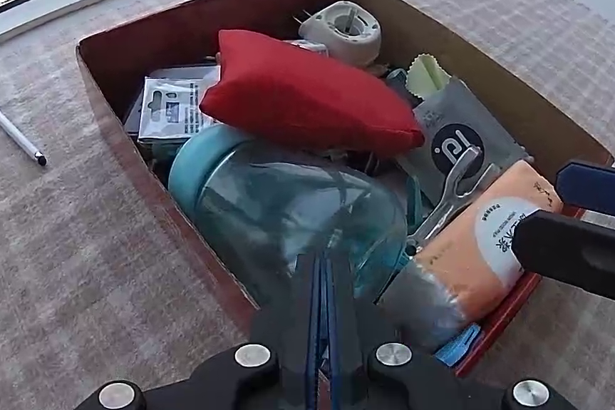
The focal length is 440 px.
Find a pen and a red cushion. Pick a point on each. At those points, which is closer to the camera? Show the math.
Pen: pixel (8, 127), depth: about 30.4 cm
Red cushion: pixel (297, 98), depth: about 21.0 cm
Compare the depths: 21.0 < 30.4
Closer: red cushion
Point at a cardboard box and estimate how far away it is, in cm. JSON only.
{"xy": [115, 59], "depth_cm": 29.0}
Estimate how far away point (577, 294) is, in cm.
28.8
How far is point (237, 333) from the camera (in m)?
0.241
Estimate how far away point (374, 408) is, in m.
0.068
